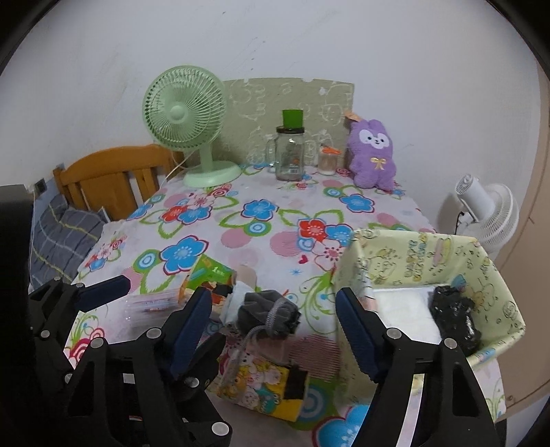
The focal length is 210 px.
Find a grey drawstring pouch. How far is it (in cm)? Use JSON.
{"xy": [265, 311], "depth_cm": 19.2}
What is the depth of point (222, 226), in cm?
38.1
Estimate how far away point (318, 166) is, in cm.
58.6
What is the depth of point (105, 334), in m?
0.192
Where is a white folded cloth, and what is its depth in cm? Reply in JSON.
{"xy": [402, 305], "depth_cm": 20.4}
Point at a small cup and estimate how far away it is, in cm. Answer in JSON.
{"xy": [327, 162], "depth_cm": 55.2}
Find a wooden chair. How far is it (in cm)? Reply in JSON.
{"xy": [109, 182], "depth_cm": 70.5}
